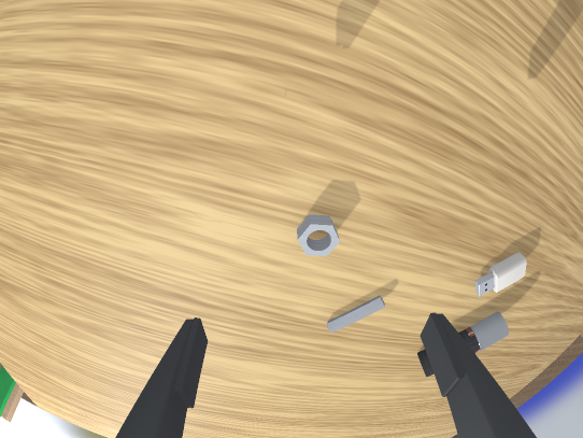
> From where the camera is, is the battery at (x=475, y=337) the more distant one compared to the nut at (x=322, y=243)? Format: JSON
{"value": true}
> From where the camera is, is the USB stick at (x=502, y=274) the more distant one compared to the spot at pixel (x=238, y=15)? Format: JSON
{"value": true}
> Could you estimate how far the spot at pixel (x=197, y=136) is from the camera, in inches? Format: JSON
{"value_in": 4.2}
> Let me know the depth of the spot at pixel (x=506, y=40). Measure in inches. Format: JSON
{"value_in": 3.3}
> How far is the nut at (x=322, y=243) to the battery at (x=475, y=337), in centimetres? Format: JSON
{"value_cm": 14.0}
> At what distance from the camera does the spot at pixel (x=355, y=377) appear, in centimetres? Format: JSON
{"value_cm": 20.1}
